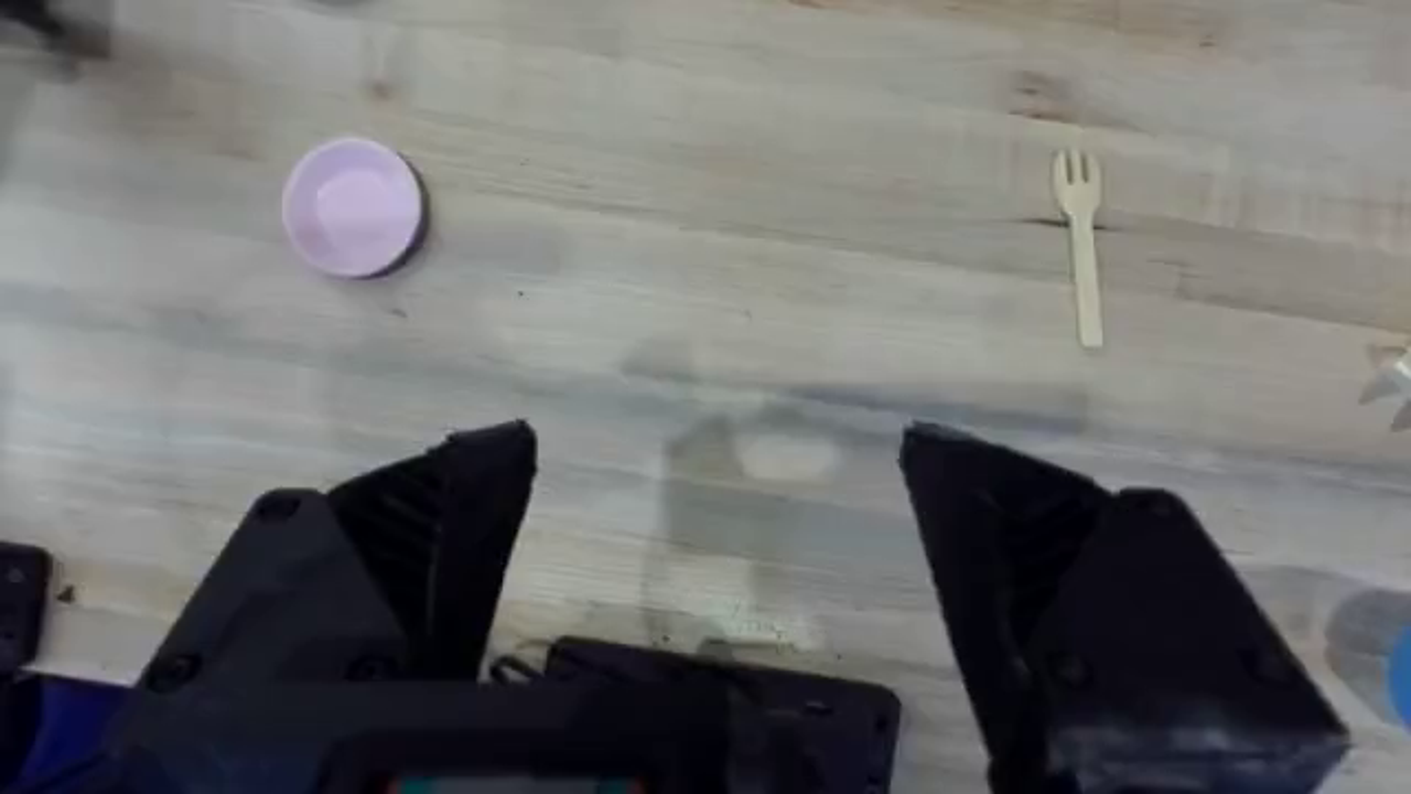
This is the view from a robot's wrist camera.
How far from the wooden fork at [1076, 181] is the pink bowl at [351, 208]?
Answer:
16.5 inches
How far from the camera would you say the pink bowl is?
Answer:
18.4 inches
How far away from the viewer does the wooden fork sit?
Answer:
18.2 inches
